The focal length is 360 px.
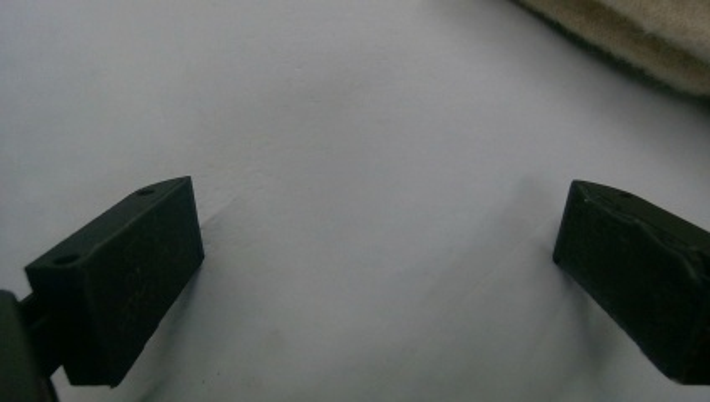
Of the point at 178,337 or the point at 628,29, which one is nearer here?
the point at 178,337

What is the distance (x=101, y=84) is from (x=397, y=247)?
110mm

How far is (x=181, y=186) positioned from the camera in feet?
0.259

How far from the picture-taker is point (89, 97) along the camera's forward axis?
11.7 cm

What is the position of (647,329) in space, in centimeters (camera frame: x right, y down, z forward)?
(5.0, 2.2, 6.2)

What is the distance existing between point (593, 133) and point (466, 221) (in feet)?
0.184

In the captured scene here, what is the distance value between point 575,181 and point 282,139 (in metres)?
0.080

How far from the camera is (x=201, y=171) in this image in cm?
10.7

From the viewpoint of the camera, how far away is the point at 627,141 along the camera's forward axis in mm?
117

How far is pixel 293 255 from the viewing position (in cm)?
9.8

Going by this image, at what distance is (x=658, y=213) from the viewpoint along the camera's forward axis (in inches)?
2.54

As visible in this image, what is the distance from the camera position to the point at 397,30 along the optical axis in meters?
0.134

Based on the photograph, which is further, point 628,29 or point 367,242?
point 628,29

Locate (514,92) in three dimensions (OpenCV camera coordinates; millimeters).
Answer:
(54, -37, 123)

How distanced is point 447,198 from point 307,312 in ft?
0.166

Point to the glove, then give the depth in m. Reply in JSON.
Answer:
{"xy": [637, 42], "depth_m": 0.123}

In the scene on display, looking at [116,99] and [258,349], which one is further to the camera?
[116,99]

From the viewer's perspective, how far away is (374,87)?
0.122 meters
